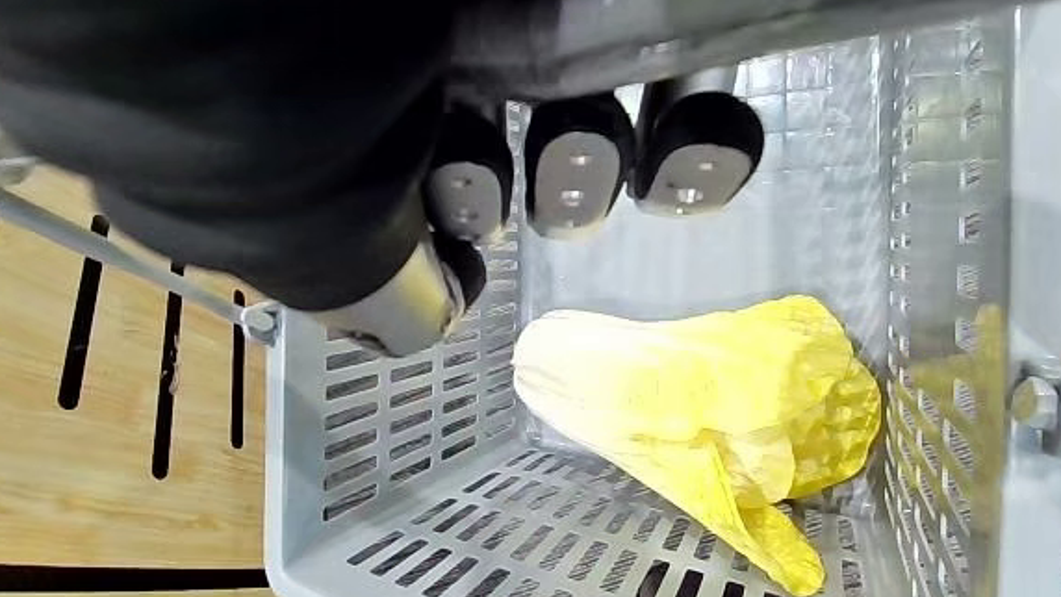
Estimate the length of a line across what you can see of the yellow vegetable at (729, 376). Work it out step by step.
Physical span ≈ 12.1 cm
Endpoints: (652, 487), (783, 299)
Span in pixels = sqrt((783 - 652)^2 + (487 - 299)^2) = 229 px
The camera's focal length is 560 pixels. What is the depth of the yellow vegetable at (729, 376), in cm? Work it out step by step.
Depth = focal length * physical span / span in pixels = 560 * 12.1 / 229 = 29.6 cm
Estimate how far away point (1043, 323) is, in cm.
9.6
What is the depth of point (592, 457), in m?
0.342
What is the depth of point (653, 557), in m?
0.254
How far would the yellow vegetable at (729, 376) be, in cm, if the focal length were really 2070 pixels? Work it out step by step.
Depth = focal length * physical span / span in pixels = 2070 * 12.1 / 229 = 109.4 cm
